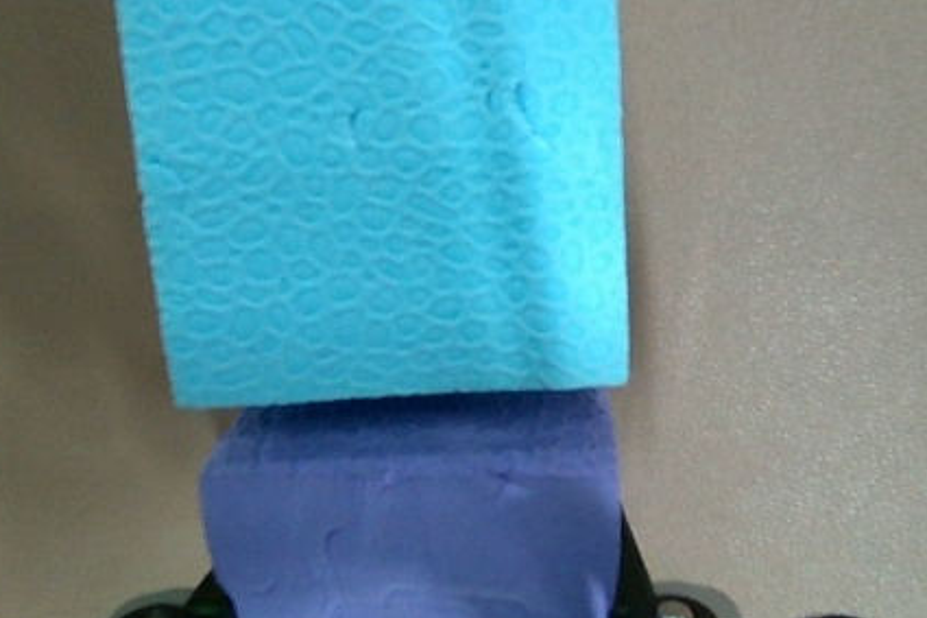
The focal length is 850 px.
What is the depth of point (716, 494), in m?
0.175
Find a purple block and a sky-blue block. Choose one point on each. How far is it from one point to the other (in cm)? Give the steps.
Purple block: at (415, 553), depth ~ 11.0 cm
Sky-blue block: at (376, 110), depth ~ 10.1 cm
Offset across the image ~ 5.7 cm
Depth offset = 11.0 - 10.1 = 0.9 cm
Total distance = sqrt(offset across the image**2 + depth offset**2) = sqrt(5.7**2 + 0.9**2) = 5.8 cm
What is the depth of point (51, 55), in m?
0.166
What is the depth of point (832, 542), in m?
0.175
